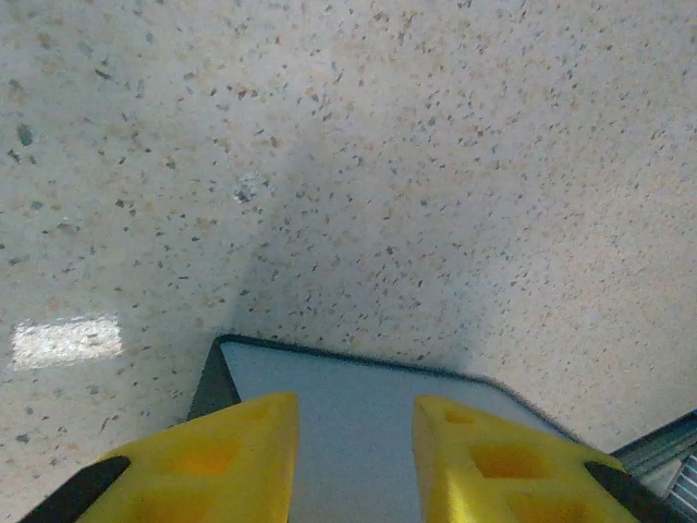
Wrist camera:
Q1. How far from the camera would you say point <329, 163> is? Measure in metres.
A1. 0.162 metres

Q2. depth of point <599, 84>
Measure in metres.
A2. 0.217 metres

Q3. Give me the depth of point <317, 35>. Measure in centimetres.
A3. 14.1 centimetres

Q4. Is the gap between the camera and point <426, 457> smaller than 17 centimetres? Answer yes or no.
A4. yes

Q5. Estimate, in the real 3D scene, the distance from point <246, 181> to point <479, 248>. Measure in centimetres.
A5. 13.0 centimetres

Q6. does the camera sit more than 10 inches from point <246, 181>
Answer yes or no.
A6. no

